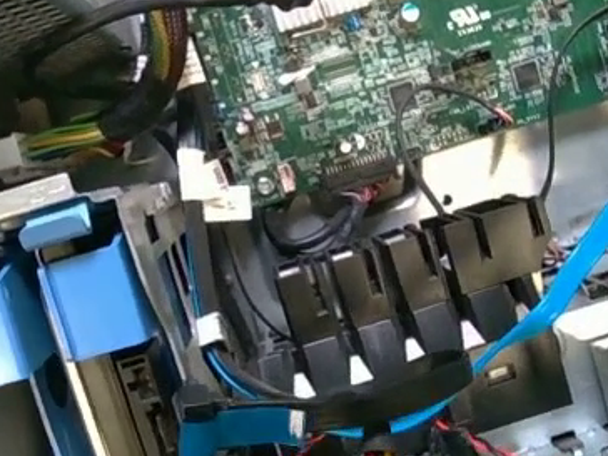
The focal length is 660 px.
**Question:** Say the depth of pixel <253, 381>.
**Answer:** 8.9 in

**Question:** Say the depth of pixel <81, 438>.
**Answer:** 8.0 in

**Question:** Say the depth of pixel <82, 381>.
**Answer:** 6.8 in

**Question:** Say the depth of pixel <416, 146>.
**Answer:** 12.0 in

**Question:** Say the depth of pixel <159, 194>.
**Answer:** 9.0 in

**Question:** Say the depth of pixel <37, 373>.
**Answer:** 7.6 in

